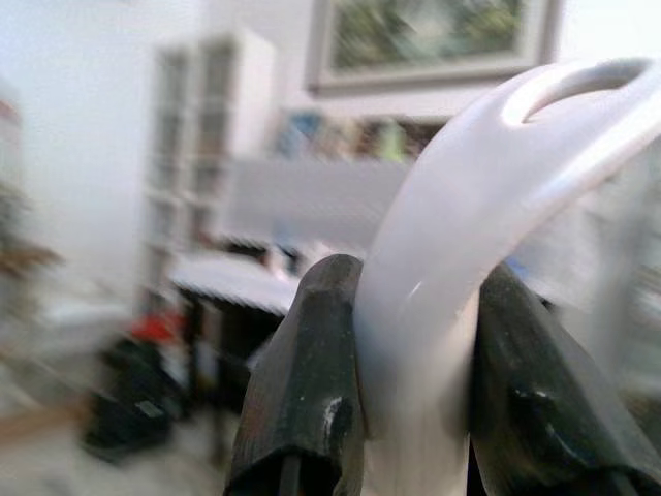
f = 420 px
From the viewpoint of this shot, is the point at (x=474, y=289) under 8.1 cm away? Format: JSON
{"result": true}

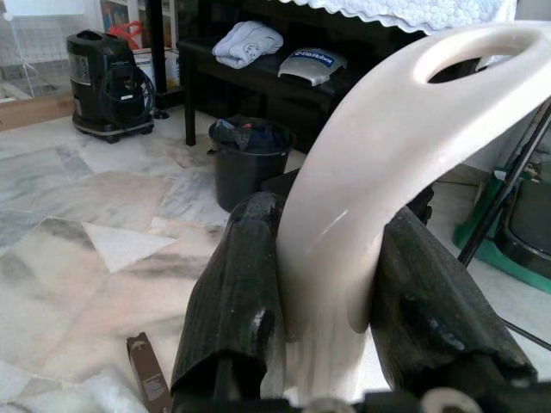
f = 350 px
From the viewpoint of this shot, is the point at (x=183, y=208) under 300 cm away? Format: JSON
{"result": true}

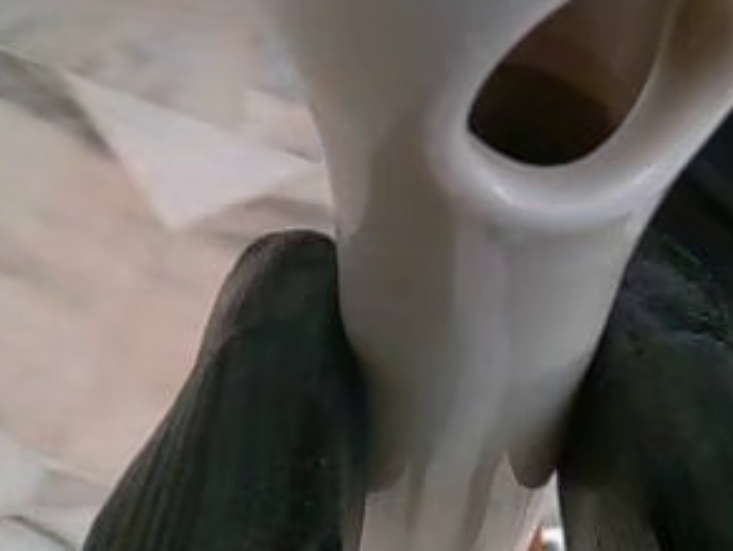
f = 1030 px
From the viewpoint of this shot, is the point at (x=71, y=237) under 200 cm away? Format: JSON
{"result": true}

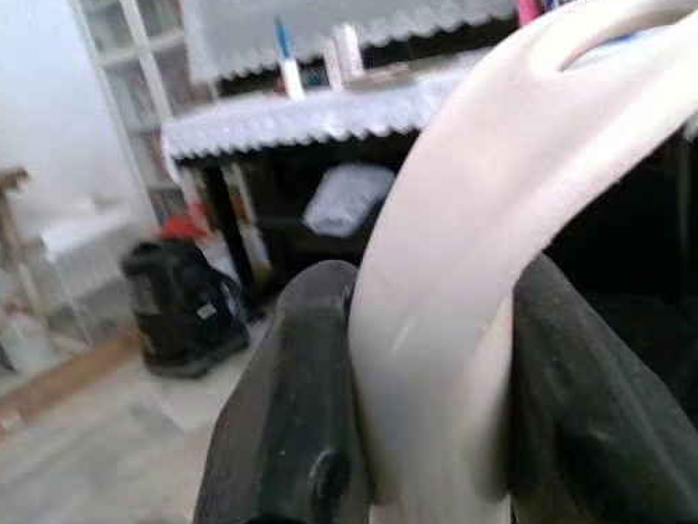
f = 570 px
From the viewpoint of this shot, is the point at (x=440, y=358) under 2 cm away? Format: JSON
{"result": false}

